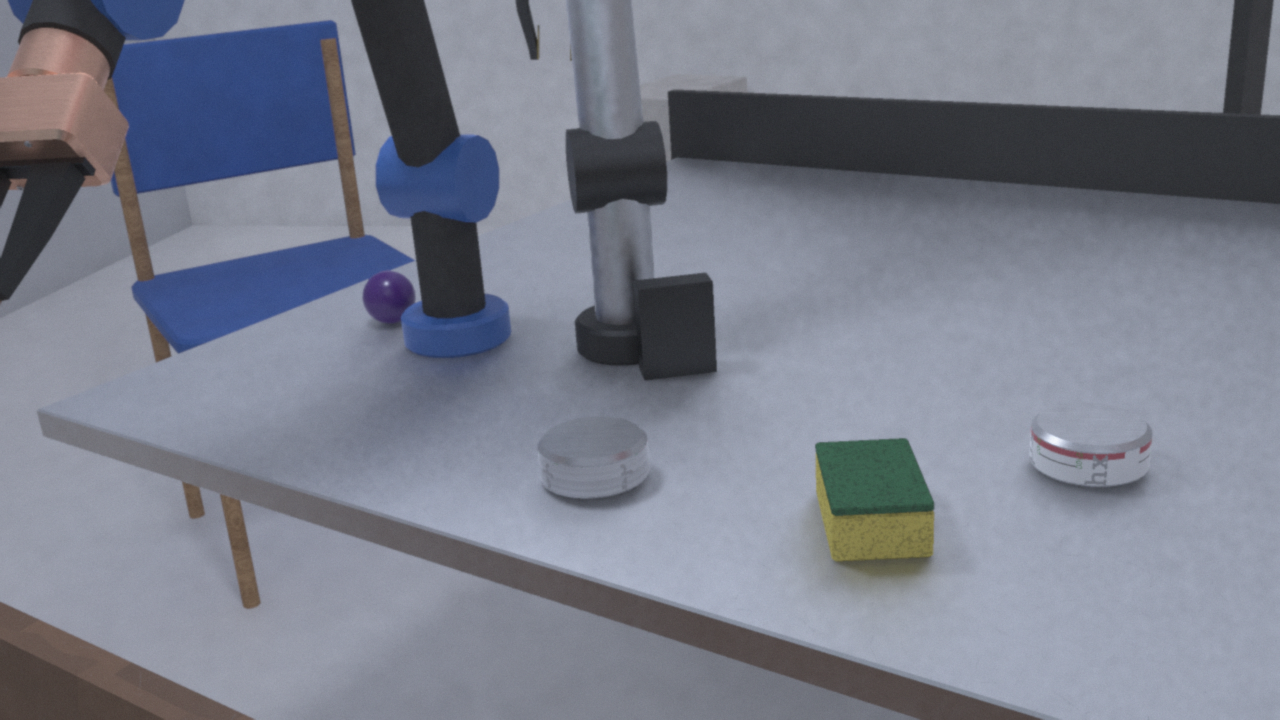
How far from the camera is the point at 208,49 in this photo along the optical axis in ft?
6.97

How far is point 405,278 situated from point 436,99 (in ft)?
0.80

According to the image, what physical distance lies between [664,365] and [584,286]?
1.009 ft

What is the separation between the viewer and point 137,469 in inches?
100.39

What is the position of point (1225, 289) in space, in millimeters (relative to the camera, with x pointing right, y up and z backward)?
(599, 72, -1291)

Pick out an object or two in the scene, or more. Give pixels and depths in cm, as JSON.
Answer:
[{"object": "box", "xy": [675, 326], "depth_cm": 114.7}, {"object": "sponge", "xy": [874, 500], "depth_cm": 83.2}]

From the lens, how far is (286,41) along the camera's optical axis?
2.19 m

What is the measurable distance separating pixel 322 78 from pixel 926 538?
1709 mm

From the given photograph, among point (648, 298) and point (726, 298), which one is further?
point (726, 298)

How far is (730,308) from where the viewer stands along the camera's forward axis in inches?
52.60

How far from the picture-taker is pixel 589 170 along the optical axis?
1.14 m

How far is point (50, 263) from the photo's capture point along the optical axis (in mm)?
3759

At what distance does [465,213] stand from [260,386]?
0.26m

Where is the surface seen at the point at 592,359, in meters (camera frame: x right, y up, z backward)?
(-0.045, 0.000, -1.209)

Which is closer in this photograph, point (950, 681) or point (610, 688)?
point (950, 681)

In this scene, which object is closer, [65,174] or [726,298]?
[65,174]

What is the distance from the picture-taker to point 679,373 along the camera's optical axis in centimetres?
116.4

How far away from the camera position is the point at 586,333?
1203mm
